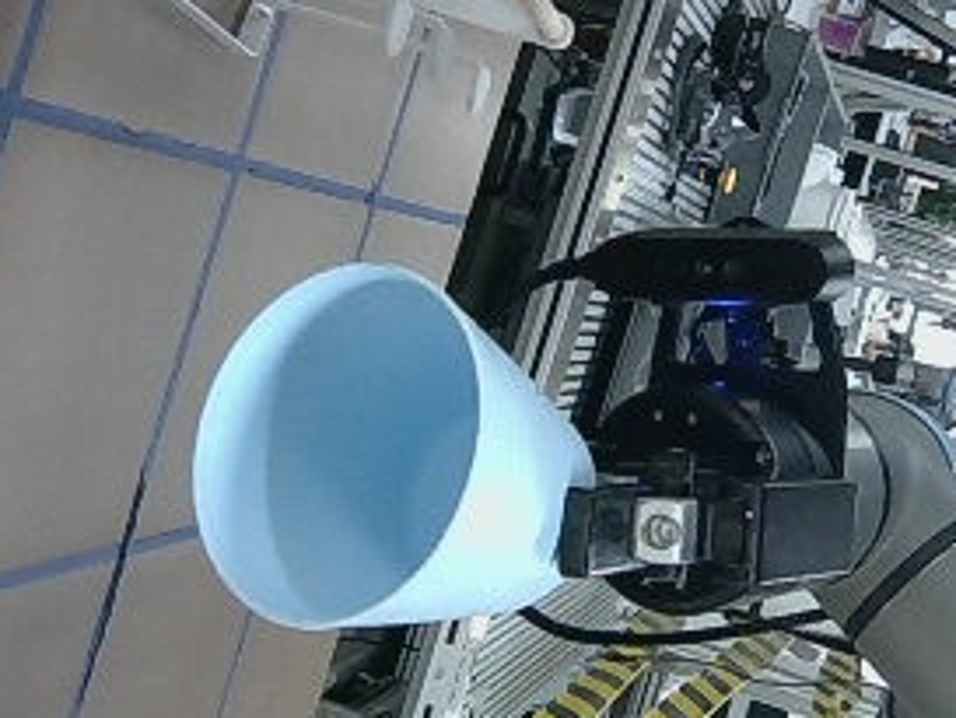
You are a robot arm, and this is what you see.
* **width of the pale light-blue IKEA cup at pixel [386, 471] in scene:** 87 millimeters.
